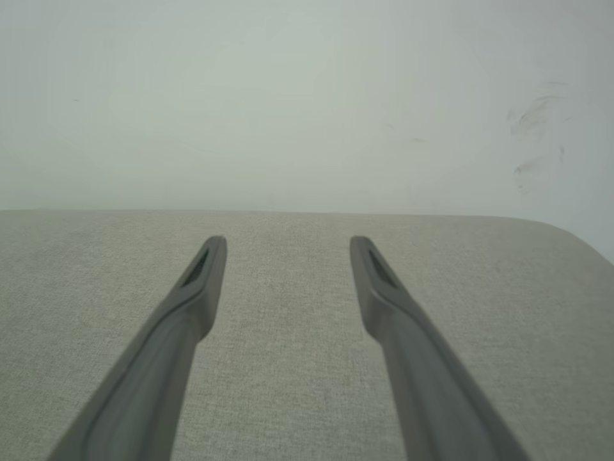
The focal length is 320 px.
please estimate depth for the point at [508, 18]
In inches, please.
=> About 18.9 inches.
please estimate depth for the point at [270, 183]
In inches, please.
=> About 24.9 inches.
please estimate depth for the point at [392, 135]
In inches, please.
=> About 22.6 inches.
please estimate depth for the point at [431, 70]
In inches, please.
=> About 20.4 inches.
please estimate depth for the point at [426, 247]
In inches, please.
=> About 15.6 inches.
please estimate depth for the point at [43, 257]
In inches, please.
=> About 14.8 inches.
